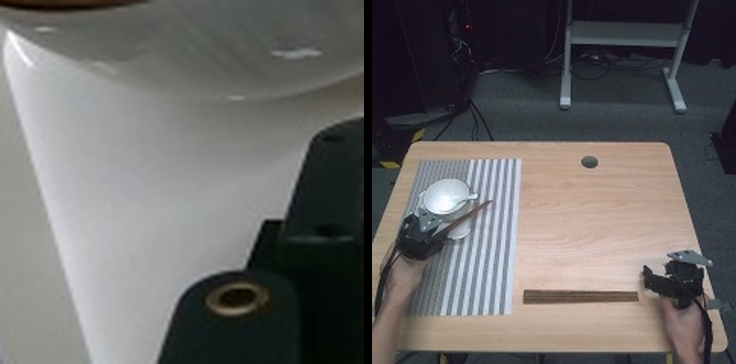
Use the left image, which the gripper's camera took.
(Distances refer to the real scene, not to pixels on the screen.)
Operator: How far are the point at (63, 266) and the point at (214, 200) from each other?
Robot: 3.7 cm
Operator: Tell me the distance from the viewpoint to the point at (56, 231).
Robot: 17.8 cm
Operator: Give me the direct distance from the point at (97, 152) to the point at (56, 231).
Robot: 2.0 cm
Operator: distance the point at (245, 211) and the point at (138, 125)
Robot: 3.7 cm
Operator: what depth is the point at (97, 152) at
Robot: 18.1 cm
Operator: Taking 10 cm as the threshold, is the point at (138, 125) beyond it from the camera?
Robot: Yes
